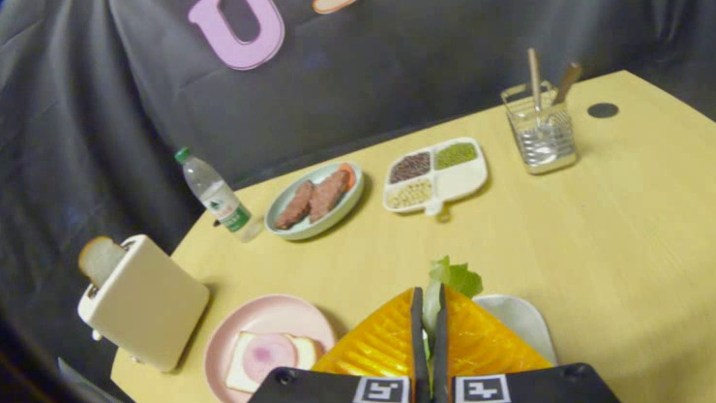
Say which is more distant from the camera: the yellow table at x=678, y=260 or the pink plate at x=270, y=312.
The pink plate.
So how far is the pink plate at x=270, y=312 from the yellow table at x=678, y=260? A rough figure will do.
47 centimeters.
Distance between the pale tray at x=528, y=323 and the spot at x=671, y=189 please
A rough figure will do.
24 centimeters.
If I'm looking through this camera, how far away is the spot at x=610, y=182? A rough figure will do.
29 centimeters.
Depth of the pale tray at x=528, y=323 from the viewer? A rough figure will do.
23 centimeters.
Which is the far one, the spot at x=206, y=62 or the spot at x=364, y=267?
The spot at x=206, y=62.
